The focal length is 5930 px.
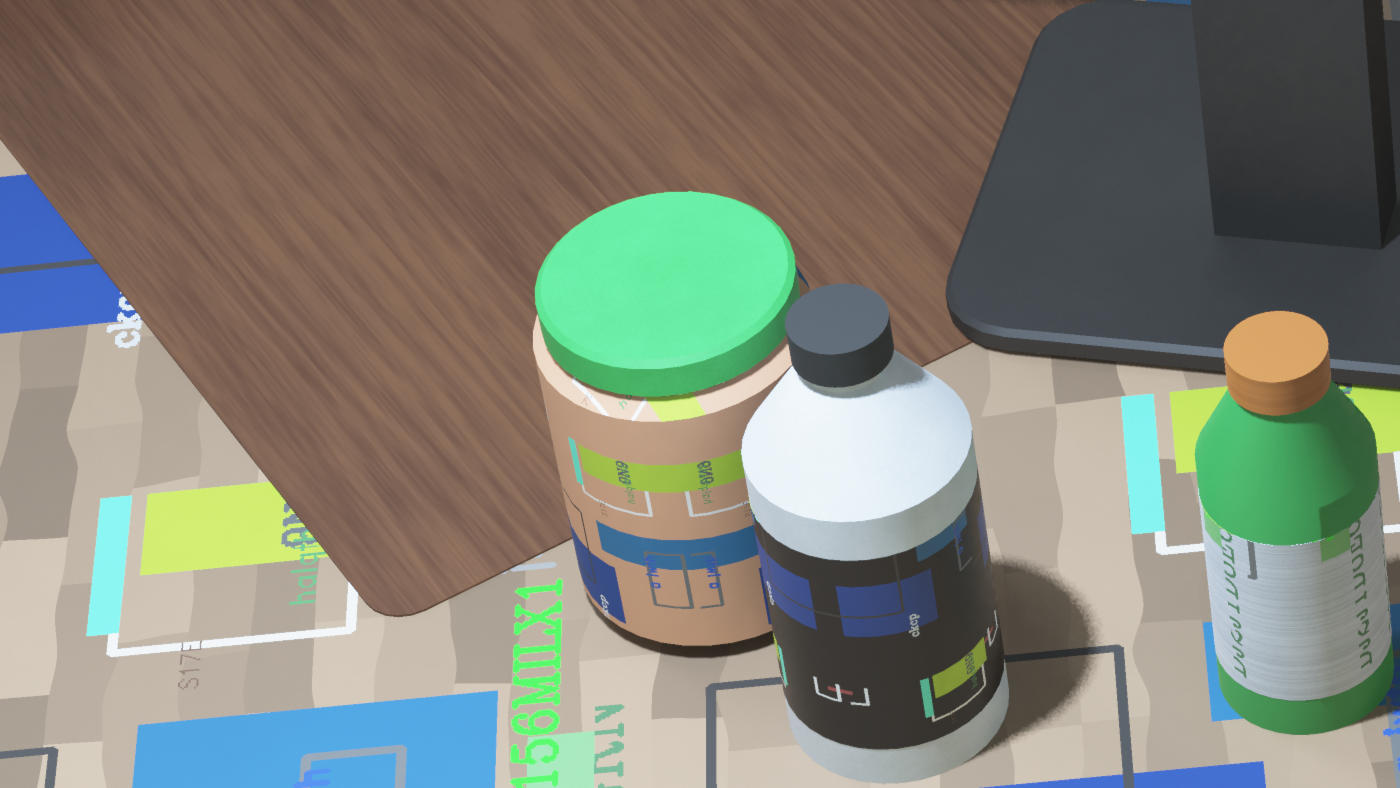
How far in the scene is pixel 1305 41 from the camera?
73.05 inches

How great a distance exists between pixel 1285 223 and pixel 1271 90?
0.185 feet

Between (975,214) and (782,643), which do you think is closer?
(782,643)

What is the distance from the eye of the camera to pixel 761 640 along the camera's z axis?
1832 millimetres

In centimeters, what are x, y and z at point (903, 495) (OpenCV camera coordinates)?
(5.8, 2.9, 170.6)

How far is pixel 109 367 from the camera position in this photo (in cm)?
196.5

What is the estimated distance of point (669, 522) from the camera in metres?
1.788

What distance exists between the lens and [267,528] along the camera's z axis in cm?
189.8

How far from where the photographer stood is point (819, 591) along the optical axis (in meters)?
1.729

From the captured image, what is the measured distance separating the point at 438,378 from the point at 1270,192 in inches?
10.91

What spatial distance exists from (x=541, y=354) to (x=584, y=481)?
4.2 centimetres

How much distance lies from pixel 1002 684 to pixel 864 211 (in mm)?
238

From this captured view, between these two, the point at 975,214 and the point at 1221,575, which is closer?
the point at 1221,575

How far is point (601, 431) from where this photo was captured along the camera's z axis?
5.809 ft

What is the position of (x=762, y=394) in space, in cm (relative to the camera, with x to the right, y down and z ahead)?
(1.9, 0.0, 176.4)

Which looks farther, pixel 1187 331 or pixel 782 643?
pixel 1187 331

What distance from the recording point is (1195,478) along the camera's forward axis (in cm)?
185.8

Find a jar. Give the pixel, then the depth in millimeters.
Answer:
(665, 404), 1759 millimeters
